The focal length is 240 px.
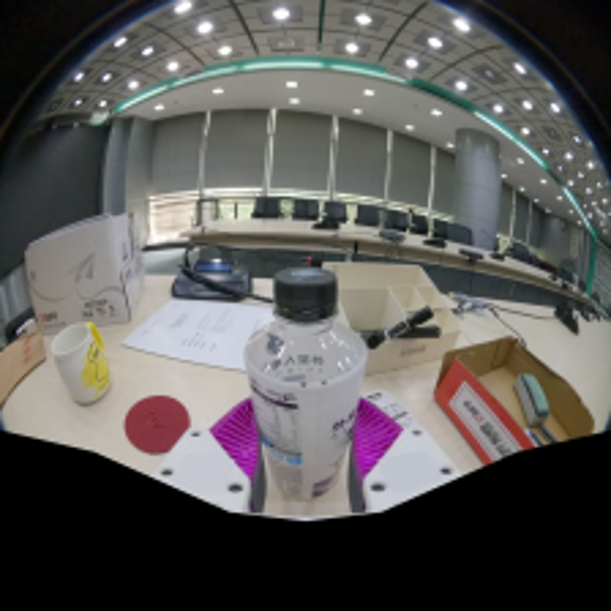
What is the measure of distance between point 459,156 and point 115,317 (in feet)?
16.51

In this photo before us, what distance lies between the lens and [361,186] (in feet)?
15.45

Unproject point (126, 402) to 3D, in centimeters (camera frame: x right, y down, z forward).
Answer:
(-23.6, 12.9, 22.2)

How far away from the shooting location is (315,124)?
3.95 metres

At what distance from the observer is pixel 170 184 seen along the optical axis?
12.809 ft

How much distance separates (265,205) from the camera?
4163mm

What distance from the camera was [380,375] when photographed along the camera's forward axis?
0.33 meters

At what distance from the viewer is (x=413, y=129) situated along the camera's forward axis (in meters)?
3.69

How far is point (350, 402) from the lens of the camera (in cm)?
10.7

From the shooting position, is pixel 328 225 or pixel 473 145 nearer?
pixel 328 225

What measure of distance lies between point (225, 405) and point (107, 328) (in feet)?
1.10

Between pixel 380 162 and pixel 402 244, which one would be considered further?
pixel 380 162

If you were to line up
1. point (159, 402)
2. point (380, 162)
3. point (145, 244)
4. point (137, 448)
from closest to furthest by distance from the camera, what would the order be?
point (137, 448) → point (159, 402) → point (145, 244) → point (380, 162)

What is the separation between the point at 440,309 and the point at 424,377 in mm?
140

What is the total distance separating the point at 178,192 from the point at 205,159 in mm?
886

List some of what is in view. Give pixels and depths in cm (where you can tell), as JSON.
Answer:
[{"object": "pale table", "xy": [192, 396], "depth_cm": 26.2}, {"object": "clear cup", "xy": [83, 358]}, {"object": "open cardboard box", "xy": [514, 405]}, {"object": "dark red round coaster", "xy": [159, 421], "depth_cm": 21.3}, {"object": "clear plastic water bottle", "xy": [304, 396]}, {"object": "white paper bag", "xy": [77, 268]}]

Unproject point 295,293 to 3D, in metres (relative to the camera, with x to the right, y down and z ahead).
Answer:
(-0.004, -0.004, 0.095)

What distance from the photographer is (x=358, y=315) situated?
0.42 meters
